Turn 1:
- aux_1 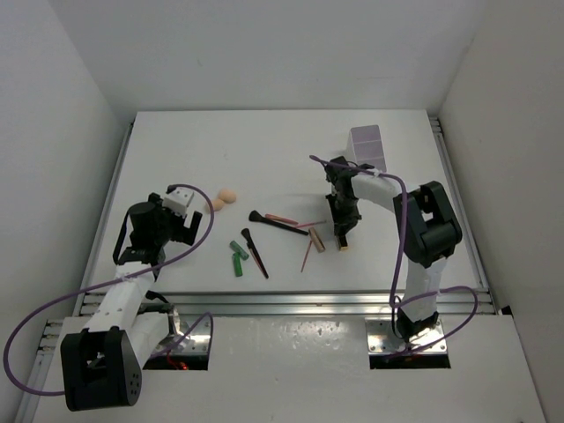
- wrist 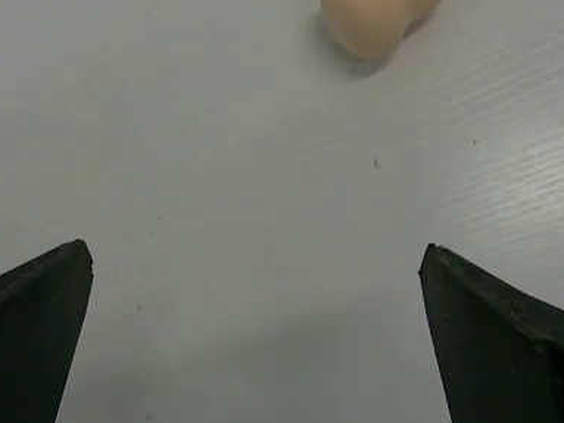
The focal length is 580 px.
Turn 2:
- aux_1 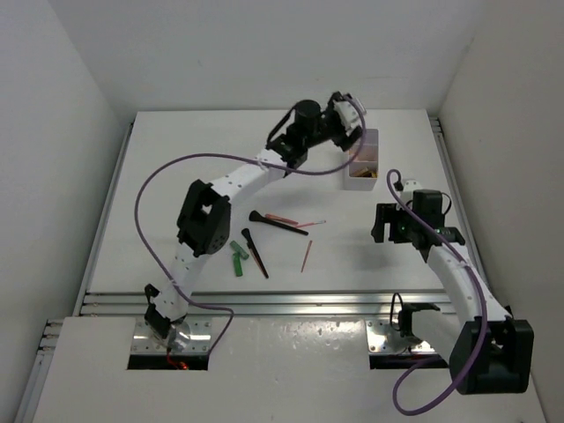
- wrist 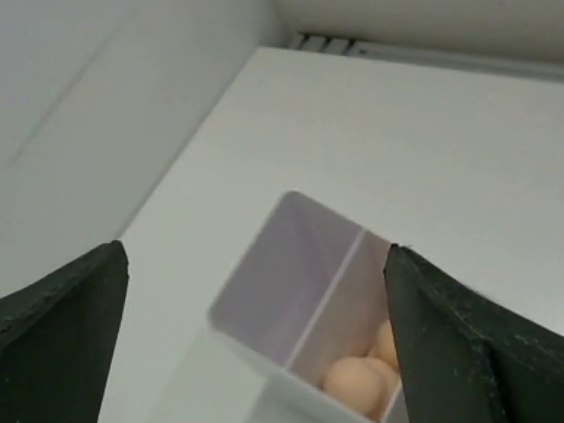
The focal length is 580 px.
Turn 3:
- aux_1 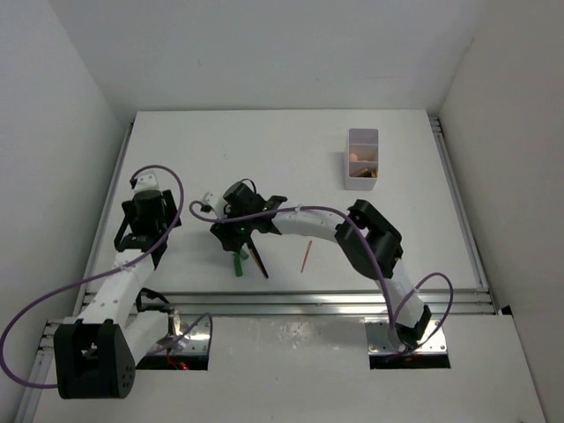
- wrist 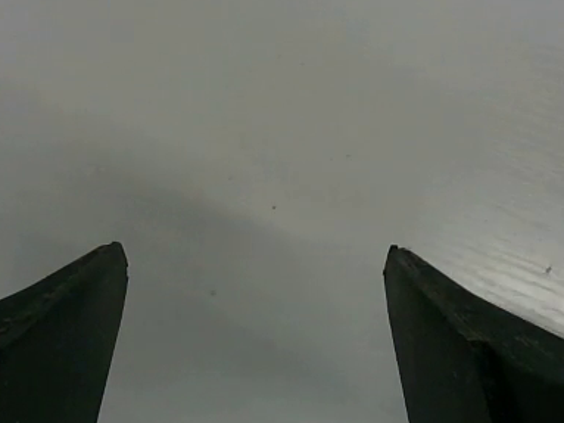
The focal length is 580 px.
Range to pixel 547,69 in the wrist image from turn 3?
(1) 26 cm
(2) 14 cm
(1)
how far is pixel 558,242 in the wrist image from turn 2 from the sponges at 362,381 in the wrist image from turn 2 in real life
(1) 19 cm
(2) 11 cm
(1)
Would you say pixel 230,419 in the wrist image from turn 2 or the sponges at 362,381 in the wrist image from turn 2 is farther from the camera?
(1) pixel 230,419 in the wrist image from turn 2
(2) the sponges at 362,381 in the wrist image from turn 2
(1)
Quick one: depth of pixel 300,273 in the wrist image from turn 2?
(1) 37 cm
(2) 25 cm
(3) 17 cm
(1)
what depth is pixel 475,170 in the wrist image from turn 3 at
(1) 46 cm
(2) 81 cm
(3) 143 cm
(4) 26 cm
(4)
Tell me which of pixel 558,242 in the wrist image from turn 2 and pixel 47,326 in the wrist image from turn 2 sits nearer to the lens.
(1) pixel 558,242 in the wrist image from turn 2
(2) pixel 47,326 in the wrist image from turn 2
(2)
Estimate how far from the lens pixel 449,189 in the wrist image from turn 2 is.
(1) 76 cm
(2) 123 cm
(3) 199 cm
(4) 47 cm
(4)
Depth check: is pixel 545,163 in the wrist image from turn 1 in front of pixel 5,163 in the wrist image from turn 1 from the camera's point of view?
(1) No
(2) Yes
(2)
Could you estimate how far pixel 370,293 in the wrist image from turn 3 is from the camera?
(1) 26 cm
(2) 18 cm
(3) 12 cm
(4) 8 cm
(1)
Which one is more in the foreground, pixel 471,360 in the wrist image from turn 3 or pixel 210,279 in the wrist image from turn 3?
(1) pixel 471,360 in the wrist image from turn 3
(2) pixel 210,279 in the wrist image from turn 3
(1)
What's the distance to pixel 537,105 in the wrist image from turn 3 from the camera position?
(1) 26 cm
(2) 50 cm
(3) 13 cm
(1)
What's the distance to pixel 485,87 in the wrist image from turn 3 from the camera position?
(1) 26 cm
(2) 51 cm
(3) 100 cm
(1)
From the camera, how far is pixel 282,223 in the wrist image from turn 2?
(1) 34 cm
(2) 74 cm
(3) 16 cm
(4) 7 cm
(1)
